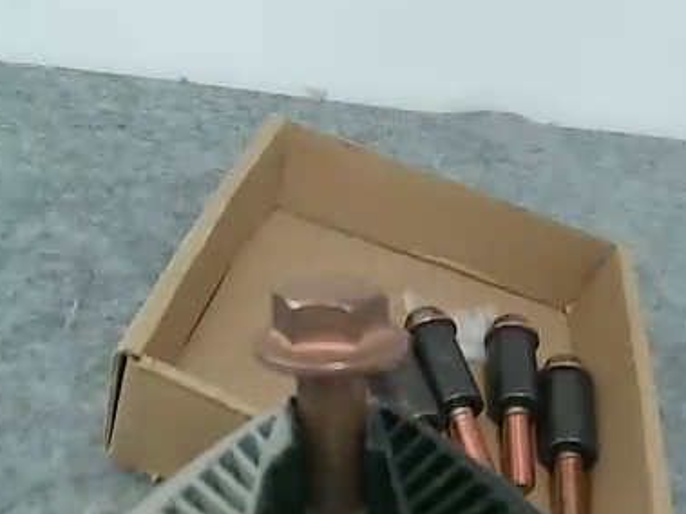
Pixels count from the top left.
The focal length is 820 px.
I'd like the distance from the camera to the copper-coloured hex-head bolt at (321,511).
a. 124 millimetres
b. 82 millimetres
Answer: a
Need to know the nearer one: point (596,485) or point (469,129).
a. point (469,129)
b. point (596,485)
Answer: b
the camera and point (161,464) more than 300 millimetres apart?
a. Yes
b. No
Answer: b
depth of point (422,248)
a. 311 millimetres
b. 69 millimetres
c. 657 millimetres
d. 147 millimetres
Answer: a
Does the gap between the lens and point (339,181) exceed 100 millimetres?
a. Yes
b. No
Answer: a
